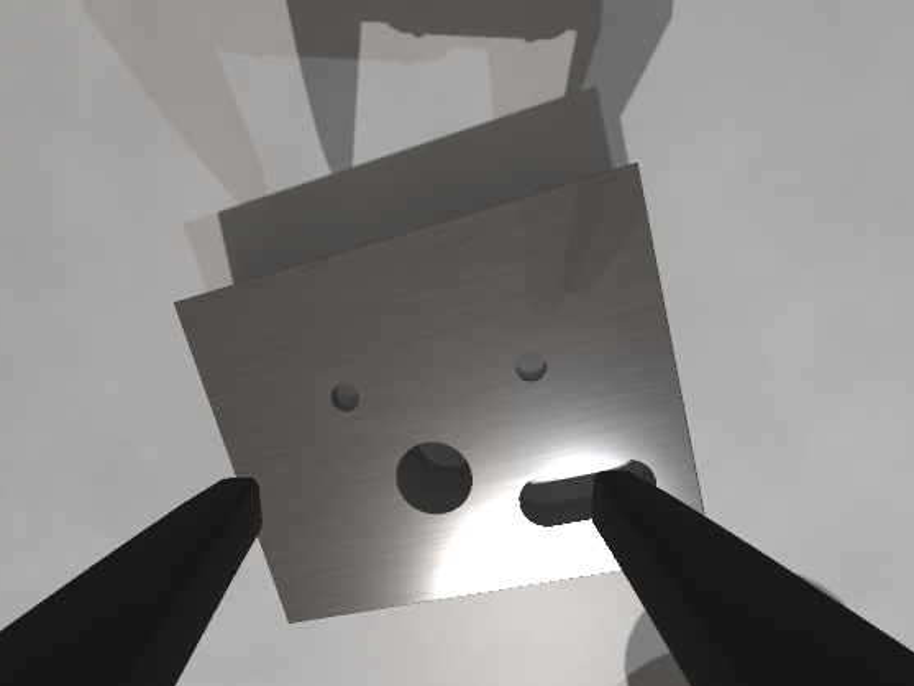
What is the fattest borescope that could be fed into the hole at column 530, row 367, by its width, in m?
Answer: 0.009 meters
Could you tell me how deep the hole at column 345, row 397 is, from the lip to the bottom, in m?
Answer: 0.006 meters
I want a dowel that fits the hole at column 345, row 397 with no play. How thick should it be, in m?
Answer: 0.009 meters
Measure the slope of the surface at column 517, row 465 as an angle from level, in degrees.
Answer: 0 deg
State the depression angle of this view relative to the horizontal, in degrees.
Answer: 80 deg
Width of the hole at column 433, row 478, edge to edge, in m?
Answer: 0.025 meters
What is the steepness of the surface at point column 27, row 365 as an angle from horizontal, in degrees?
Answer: 0 deg
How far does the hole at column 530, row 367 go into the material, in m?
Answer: 0.003 meters
